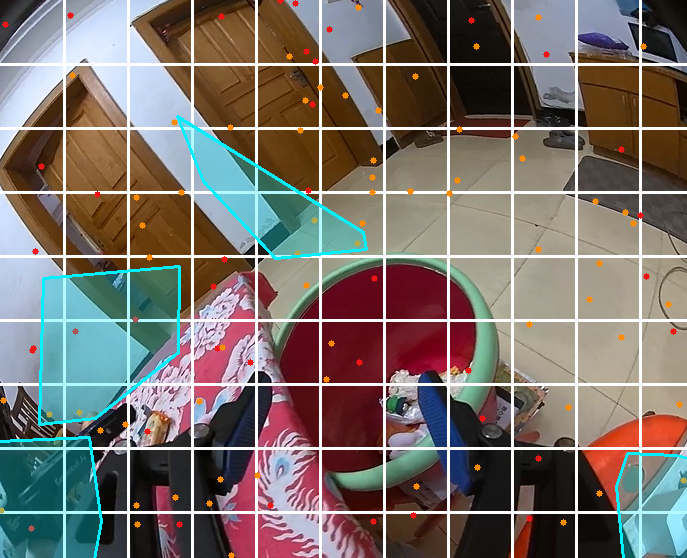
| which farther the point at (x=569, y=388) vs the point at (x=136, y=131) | The point at (x=136, y=131). |
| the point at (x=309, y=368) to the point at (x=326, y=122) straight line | 2.22 m. |
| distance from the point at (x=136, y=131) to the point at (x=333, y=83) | 1.38 m. |
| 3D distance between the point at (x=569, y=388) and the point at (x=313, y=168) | 2.16 m. |
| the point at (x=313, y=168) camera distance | 2.14 m. |
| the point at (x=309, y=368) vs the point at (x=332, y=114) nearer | The point at (x=309, y=368). |
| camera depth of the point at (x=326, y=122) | 2.08 m. |
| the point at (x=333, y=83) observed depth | 1.73 m. |
